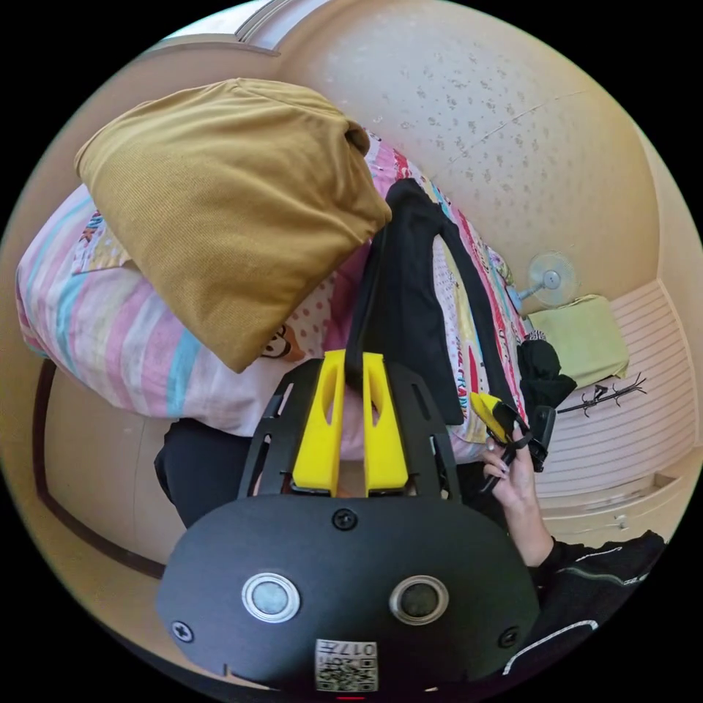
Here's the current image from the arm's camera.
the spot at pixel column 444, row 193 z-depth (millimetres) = 1273
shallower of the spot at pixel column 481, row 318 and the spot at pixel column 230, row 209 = spot at pixel column 230, row 209
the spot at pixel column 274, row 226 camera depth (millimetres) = 130
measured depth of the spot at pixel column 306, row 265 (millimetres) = 151
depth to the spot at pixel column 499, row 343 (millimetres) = 814
